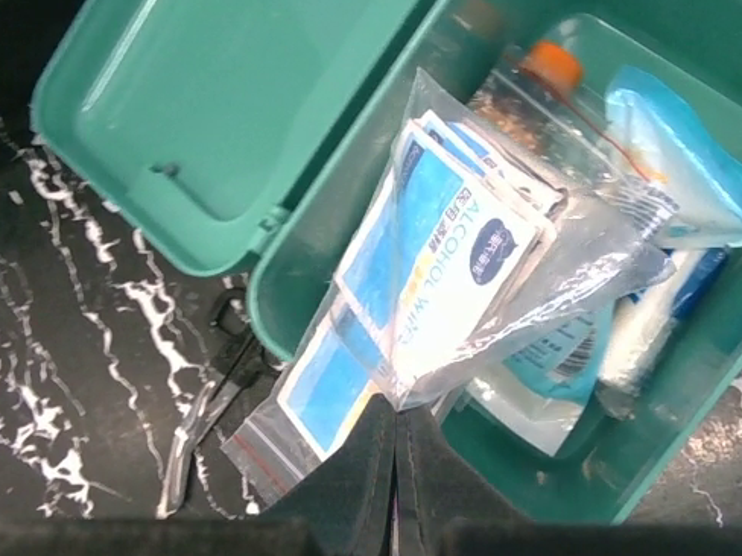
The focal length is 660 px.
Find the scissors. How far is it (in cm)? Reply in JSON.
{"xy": [244, 362], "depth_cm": 37.7}
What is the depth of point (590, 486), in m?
0.266
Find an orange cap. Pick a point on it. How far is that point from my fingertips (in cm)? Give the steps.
Where the fingertips would meet: pixel (395, 404), depth: about 14.9 cm
Orange cap: pixel (552, 63), depth: about 30.4 cm
Forward = object depth - fingertip depth = 30.4 - 14.9 = 15.5 cm
Right of the fingertips: about 7.1 cm
Down from the fingertips: about -13.8 cm
Distance = sqrt(forward^2 + right^2 + down^2) = sqrt(15.5^2 + 7.1^2 + (-13.8)^2) = 21.9 cm
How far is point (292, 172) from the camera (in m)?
0.250
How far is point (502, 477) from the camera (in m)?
0.288
